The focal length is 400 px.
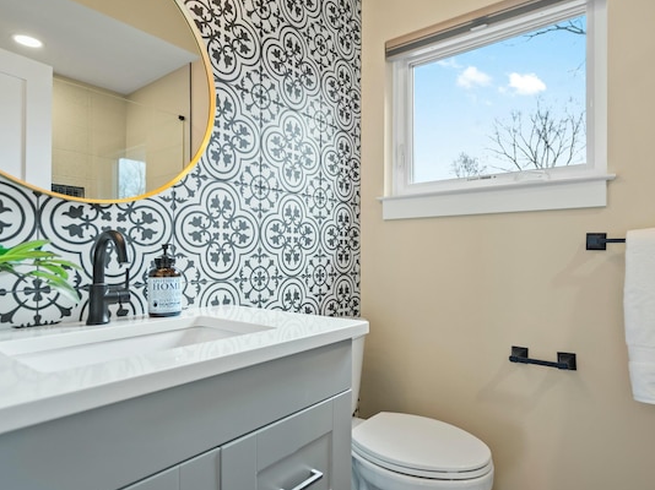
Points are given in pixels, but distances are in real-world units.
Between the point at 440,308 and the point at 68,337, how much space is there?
1270 mm

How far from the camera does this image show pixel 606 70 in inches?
52.4

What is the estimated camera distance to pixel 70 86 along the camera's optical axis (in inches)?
40.5

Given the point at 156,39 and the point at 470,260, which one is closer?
the point at 156,39

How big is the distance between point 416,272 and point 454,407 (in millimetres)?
570

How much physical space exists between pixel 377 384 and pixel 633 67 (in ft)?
5.02

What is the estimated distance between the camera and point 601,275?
1279 mm

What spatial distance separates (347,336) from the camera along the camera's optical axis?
0.90 metres

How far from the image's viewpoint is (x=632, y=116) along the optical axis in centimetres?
126

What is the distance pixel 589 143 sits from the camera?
1.39 m

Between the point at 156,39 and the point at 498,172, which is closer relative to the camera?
the point at 156,39

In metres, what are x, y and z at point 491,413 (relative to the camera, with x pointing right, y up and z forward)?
(0.63, -0.65, 1.49)

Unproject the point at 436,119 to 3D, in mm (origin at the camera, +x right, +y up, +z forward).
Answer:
(482, 552, 1786)

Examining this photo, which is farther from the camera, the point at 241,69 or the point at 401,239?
the point at 401,239

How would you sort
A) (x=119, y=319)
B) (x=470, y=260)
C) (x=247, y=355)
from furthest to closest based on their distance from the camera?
(x=470, y=260), (x=119, y=319), (x=247, y=355)

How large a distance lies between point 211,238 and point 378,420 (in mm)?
875

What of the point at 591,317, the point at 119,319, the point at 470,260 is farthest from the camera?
the point at 470,260

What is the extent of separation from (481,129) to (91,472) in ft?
5.42

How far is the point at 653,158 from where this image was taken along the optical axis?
121 cm

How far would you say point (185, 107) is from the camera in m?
1.24

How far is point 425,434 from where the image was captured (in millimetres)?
1330

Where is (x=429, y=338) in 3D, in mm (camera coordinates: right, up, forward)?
(433, -397, 1665)

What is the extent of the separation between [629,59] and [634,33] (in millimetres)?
77
